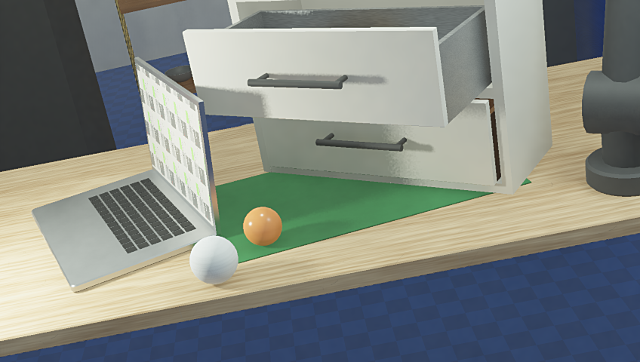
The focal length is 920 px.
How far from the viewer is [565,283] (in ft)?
7.307

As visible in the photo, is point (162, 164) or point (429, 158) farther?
point (162, 164)

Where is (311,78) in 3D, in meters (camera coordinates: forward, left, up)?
(1.276, 0.012, 0.143)

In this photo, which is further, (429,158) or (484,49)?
(429,158)

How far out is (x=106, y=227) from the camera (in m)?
1.476

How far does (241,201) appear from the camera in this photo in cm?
150.7

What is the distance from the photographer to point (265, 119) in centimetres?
153.8

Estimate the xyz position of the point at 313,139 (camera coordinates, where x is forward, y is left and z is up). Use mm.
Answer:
(1503, 10, 67)

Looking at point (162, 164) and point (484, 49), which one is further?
point (162, 164)

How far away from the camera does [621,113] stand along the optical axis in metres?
1.263

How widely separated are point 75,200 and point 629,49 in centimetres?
94.2

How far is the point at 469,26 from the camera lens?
124.6 centimetres

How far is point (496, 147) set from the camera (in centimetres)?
136.5

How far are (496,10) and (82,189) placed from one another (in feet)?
2.746

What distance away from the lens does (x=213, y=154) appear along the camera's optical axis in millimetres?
1727

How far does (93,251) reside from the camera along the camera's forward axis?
1.403 meters

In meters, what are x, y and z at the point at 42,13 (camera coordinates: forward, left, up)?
(2.502, 0.756, 0.458)

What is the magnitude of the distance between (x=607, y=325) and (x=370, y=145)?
935 millimetres

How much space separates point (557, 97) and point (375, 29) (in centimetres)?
62.3

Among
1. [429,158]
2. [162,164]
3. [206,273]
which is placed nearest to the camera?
[206,273]

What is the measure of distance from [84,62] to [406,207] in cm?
174.4

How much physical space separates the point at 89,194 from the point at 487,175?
70.4 cm

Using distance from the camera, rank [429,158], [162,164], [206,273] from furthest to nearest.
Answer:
[162,164] > [429,158] > [206,273]
